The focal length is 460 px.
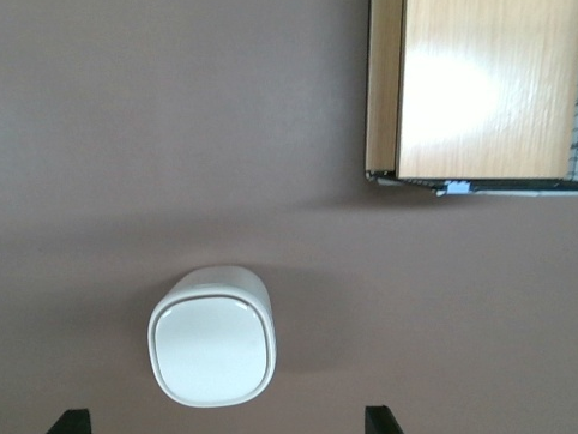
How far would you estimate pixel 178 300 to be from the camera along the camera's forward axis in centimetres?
46.7

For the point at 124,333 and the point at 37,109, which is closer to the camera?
the point at 37,109

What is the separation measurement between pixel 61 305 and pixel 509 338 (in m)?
0.61

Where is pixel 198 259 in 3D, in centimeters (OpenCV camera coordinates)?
(-11.9, 5.6, 60.0)

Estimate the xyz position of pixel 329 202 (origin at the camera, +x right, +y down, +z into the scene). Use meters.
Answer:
(0.050, -0.018, 0.597)

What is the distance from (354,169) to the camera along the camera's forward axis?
0.59 metres

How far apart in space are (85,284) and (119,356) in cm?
11.0

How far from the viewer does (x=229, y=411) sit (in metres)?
0.63

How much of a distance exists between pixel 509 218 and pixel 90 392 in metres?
0.61

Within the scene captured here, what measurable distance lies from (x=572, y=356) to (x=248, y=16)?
61.6cm

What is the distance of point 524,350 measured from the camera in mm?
632

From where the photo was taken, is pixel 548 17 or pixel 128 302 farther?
pixel 128 302

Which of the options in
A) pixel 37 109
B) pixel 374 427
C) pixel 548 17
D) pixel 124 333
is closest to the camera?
pixel 374 427

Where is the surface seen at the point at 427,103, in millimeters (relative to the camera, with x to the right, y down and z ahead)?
(125, -102, 432)

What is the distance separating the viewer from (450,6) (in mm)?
423

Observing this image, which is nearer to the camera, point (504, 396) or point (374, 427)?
point (374, 427)

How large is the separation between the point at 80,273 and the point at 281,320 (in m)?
0.28

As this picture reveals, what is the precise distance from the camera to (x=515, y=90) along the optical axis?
0.43m

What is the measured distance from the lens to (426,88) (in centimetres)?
43.0

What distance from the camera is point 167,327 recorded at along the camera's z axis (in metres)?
0.47

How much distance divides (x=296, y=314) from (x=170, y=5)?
0.42 m

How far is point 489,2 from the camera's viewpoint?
0.42m

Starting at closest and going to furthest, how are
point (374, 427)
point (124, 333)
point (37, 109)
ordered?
point (374, 427) → point (37, 109) → point (124, 333)
